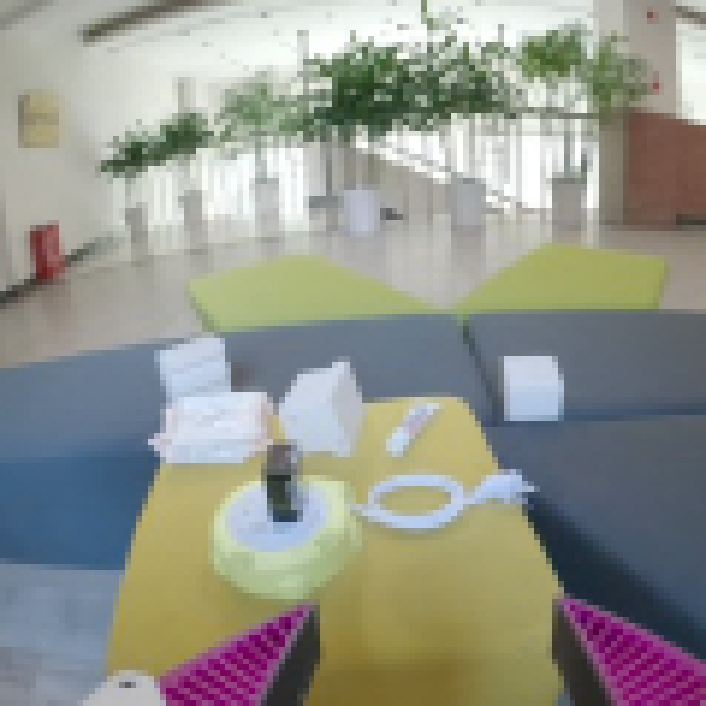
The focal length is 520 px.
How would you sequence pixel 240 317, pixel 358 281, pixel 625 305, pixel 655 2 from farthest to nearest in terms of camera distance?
1. pixel 655 2
2. pixel 358 281
3. pixel 240 317
4. pixel 625 305

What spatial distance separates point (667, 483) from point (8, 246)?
5.467m

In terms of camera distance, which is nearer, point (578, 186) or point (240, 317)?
point (240, 317)

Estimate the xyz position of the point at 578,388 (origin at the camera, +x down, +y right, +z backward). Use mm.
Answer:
(53, 365, -788)

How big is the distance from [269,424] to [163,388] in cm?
38.3

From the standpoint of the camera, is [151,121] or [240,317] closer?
[240,317]

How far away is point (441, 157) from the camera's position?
15.680 feet

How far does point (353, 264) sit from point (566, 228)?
2.031 m

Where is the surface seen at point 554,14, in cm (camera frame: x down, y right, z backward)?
(-439.0, 232.4, -514.7)

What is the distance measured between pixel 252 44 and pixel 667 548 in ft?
23.961

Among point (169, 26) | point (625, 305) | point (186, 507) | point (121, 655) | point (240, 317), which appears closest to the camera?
point (121, 655)

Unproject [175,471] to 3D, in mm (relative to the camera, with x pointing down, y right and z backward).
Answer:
(146, -233, -630)

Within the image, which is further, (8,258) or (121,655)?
(8,258)

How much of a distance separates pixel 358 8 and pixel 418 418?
21.091 feet

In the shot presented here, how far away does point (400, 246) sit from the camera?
3.791 meters

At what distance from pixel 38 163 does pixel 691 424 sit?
592.4cm

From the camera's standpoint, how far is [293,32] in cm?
585.0

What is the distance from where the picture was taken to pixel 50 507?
0.887m

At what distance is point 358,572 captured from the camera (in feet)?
1.459

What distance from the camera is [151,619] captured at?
16.34 inches

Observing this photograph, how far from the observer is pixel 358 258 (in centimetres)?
359.7

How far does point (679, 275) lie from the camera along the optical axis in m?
2.846

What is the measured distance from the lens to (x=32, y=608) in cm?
89.9
